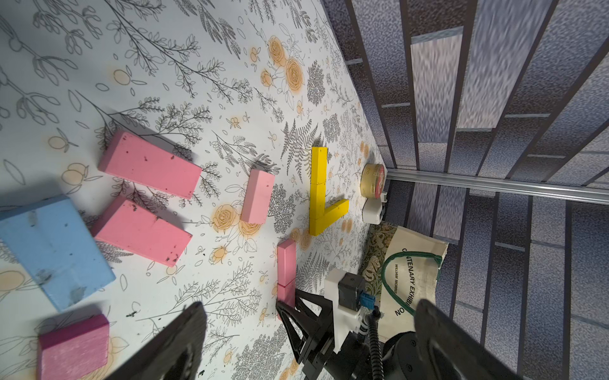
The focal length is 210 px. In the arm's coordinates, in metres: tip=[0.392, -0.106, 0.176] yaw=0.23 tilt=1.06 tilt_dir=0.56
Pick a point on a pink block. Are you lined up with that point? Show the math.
Pink block: at (134, 160)
Where the gripper would land if lowered vertically: (154, 241)
Error right in the image: about -0.007 m
Error up in the image: about 0.059 m
Image right, in the arm's axes = (cos(yaw), sin(yaw)) = (cos(0.23), sin(0.23)) = (0.974, 0.228)
Image up, in the arm's axes = (-sin(yaw), cos(yaw)) = (-0.228, 0.974)
Move = error right * image right + error up * image up = -0.007 * (0.974, 0.228) + 0.059 * (-0.228, 0.974) = (-0.020, 0.056) m
Goal = tip + move = (0.392, -0.106) + (-0.020, 0.056) = (0.372, -0.050) m
Distance to move = sqrt((-0.020)^2 + 0.056^2) = 0.059 m
Lined up (within 0.02 m)? 0.059 >= 0.02, so no
